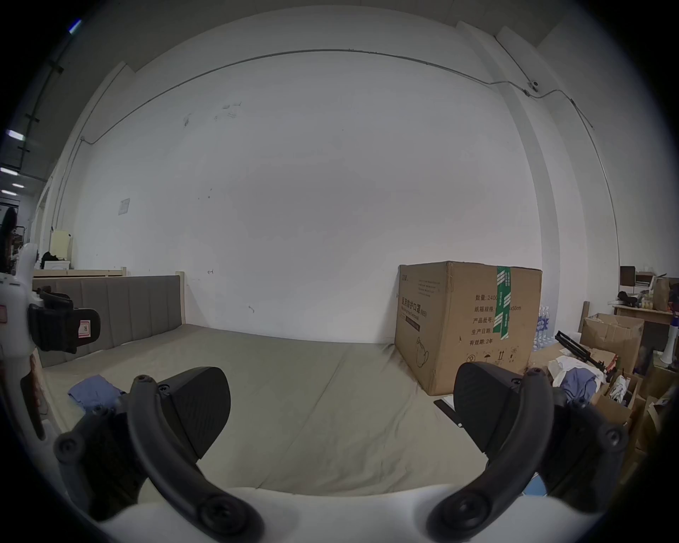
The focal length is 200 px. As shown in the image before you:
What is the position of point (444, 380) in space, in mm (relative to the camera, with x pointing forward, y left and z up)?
(595, -379, -394)

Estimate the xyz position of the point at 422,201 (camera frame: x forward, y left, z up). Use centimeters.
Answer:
(119.9, -54.6, 46.1)

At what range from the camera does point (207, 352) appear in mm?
809

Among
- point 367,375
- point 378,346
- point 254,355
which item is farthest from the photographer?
point 378,346

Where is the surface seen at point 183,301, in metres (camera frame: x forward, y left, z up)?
(1.189, 1.151, -0.218)

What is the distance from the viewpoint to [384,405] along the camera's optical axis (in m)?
0.56

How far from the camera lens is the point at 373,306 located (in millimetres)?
1208

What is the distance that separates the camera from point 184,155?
1.22 metres

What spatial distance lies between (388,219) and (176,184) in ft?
5.61

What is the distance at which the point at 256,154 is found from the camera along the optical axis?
121.6 centimetres

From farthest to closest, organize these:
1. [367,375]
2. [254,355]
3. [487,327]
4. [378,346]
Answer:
1. [378,346]
2. [254,355]
3. [367,375]
4. [487,327]

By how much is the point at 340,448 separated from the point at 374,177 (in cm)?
135.6

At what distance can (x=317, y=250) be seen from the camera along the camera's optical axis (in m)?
1.21

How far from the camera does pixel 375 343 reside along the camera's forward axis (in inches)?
46.40

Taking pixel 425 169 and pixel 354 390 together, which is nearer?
pixel 354 390

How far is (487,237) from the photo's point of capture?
1.19m

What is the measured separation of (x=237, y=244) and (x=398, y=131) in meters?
1.39

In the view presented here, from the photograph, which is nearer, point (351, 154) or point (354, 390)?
point (354, 390)

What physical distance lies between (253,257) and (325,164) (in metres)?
0.77

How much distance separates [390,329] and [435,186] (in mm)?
1000

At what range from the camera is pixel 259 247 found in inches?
47.70

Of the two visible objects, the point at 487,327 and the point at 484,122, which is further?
the point at 484,122

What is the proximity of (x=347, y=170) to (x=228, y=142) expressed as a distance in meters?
1.00
